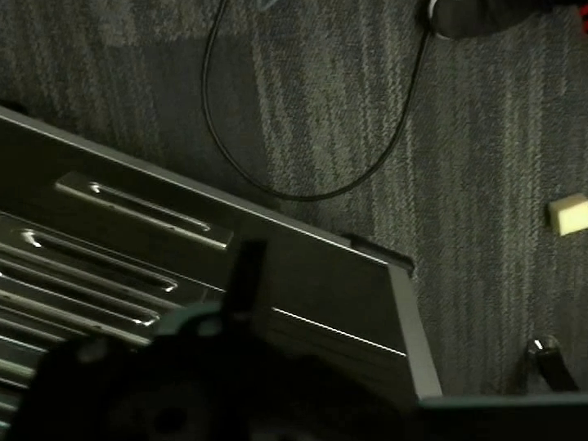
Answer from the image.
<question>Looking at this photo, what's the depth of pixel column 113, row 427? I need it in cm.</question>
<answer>Around 9.1 cm.</answer>
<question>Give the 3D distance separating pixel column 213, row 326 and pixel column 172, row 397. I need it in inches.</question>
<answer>Around 0.6 in.</answer>
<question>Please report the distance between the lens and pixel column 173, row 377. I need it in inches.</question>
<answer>Around 4.4 in.</answer>
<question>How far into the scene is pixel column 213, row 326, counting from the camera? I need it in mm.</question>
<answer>Around 115 mm.</answer>
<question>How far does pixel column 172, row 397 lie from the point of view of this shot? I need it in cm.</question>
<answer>Around 11.3 cm.</answer>
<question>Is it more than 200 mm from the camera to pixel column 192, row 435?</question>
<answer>Nope.</answer>
